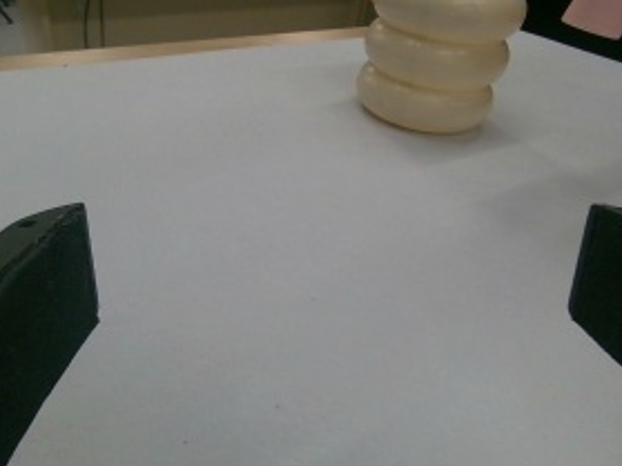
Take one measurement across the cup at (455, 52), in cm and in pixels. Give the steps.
Actual size: about 10.0 cm
Opposite edges: (363, 39), (507, 60)
Size in the image = sqrt((507 - 363)^2 + (60 - 39)^2) = 146 px
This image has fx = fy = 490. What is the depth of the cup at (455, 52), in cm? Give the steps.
Distance = focal length * actual size / size in the image = 490 * 10.0 / 146 = 33.6 cm
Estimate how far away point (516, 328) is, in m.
0.204
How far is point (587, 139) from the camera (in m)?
0.383
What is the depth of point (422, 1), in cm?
30.8
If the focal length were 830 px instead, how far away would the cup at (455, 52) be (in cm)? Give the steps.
Distance = focal length * actual size / size in the image = 830 * 10.0 / 146 = 56.8 cm
